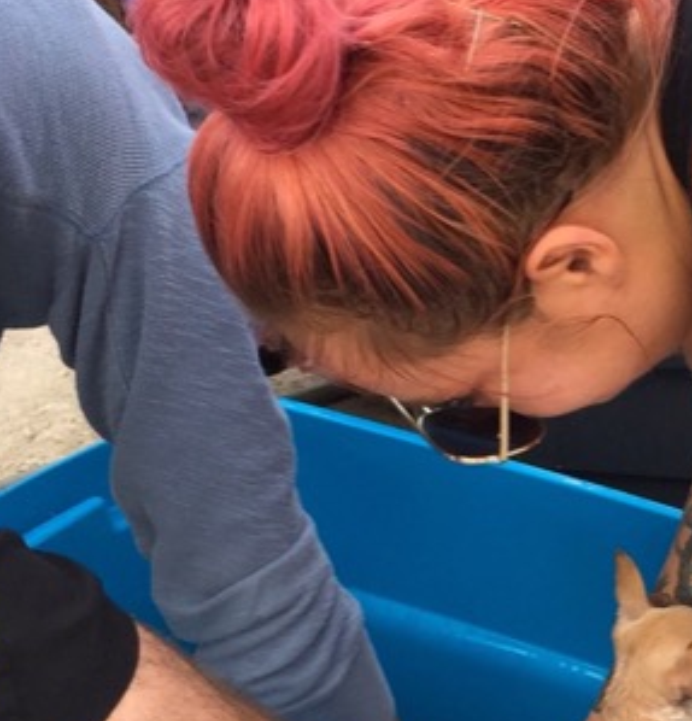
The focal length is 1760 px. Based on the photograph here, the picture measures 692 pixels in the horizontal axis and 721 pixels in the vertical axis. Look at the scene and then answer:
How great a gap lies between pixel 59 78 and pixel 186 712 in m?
0.36

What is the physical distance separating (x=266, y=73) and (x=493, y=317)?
0.54 feet

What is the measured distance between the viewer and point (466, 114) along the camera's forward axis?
32.0 inches

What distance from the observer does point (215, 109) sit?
0.88 m

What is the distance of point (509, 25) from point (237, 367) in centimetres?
34

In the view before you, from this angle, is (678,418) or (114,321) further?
(678,418)

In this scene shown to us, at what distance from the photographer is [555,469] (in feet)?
6.05

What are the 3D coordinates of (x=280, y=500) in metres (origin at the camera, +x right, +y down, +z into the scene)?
(-0.04, 0.09, 1.10)

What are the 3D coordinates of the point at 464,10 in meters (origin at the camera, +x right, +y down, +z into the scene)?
(0.06, -0.17, 0.83)

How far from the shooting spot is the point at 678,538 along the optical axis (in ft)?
4.42

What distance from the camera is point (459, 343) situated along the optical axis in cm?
90

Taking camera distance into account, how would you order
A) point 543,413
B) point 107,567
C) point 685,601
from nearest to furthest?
point 543,413, point 685,601, point 107,567

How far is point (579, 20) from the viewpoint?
0.83m

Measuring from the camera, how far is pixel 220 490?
3.53ft

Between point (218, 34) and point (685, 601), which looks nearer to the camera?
point (218, 34)

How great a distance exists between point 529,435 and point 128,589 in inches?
27.0

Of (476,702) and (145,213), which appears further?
(476,702)

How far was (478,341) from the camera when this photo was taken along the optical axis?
90 centimetres

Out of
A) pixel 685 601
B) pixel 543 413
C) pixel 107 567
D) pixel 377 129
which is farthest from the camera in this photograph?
pixel 107 567

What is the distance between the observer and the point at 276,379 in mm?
2249

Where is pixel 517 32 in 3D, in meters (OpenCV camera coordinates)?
(0.08, -0.15, 0.82)

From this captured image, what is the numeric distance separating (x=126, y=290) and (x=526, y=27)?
0.33 metres

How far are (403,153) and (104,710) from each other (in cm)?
31
